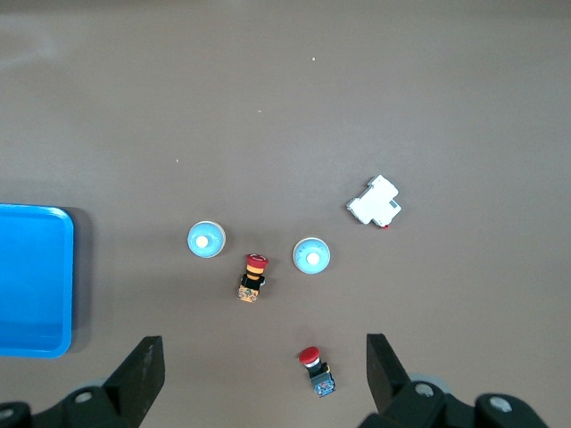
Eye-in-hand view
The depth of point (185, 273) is 61.3 cm.
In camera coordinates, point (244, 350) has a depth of 62.1 cm.
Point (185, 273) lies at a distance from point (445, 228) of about 46.6 cm.
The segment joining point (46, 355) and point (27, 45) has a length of 53.7 cm.
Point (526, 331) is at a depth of 61.2 cm.
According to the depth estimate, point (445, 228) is 60.4 cm from the camera.
